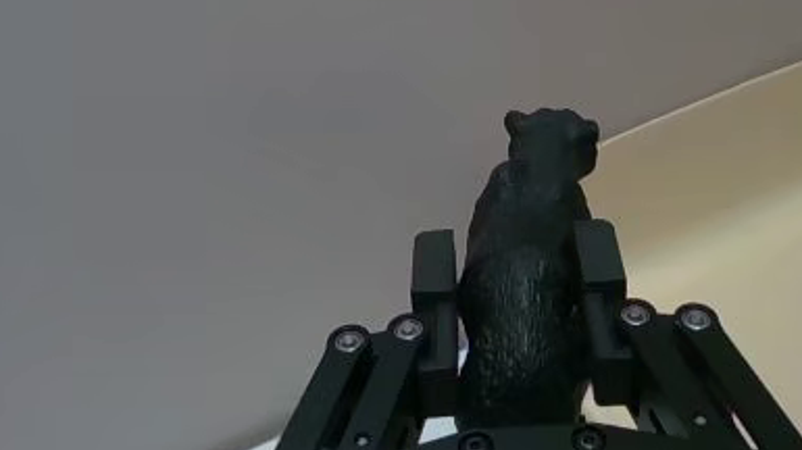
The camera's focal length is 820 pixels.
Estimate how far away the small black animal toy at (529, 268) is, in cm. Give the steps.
Actual span: about 2.2 cm
Opposite edges: (466, 266), (578, 271)
Apparent span = sqrt((578 - 466)^2 + (271 - 266)^2) = 112 px
Distance from the camera = focal length * actual span / apparent span = 820 * 2.2 / 112 = 16.1 cm
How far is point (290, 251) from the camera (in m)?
0.316
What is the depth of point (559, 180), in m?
0.172
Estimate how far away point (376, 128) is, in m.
0.304
